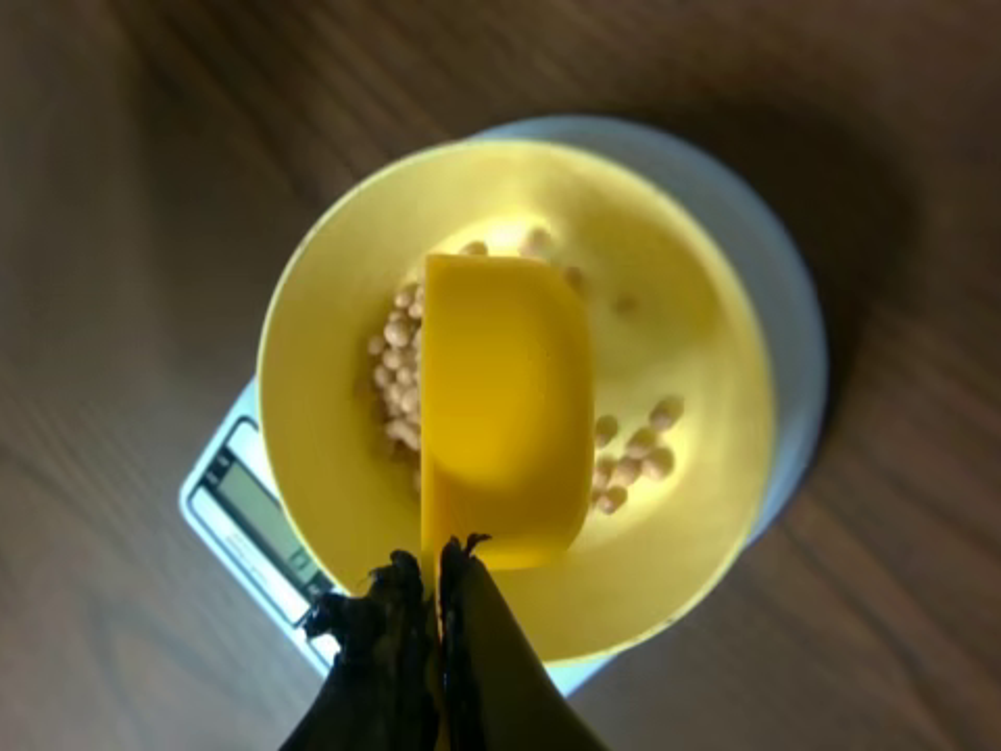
Q: Grasp planning: width of the yellow scoop at (507, 357)? In centimetres, please.
A: around 2.9 cm
Q: Actual length of the yellow scoop at (507, 357), please. In centimetres, please.
A: around 5.4 cm
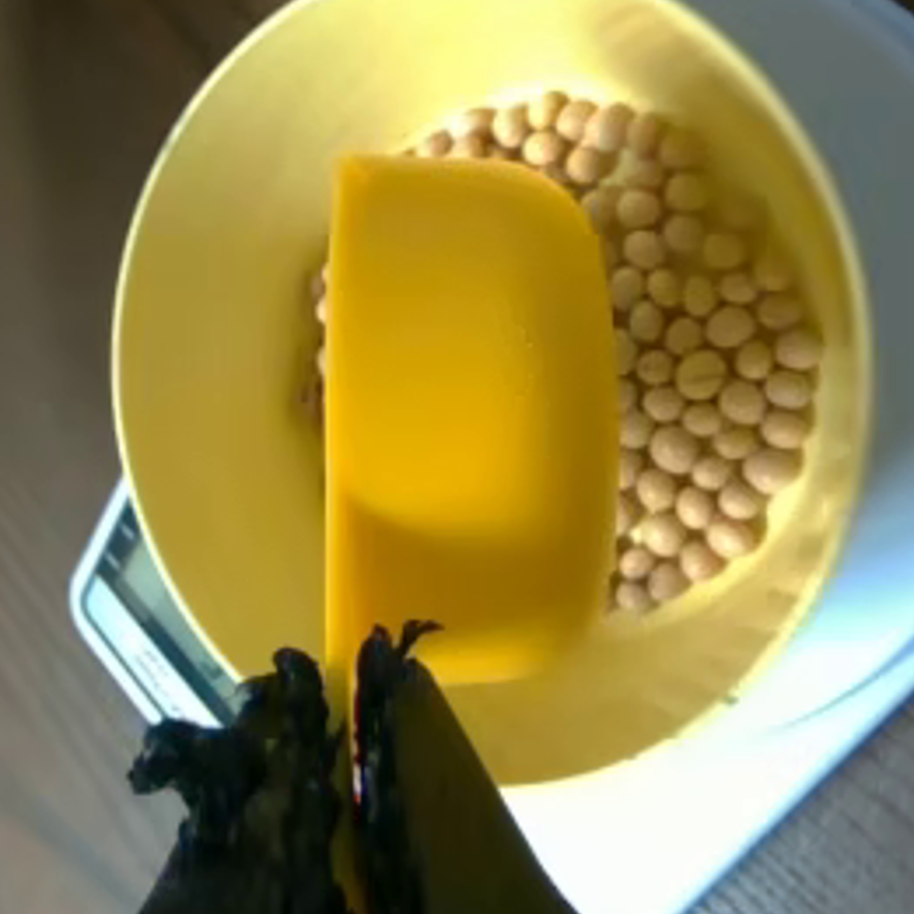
Q: Grasp planning: width of the bright yellow scoop at (471, 327)? In centimetres, please.
A: around 2.9 cm
Q: Actual length of the bright yellow scoop at (471, 327), please. In centimetres, please.
A: around 5.4 cm
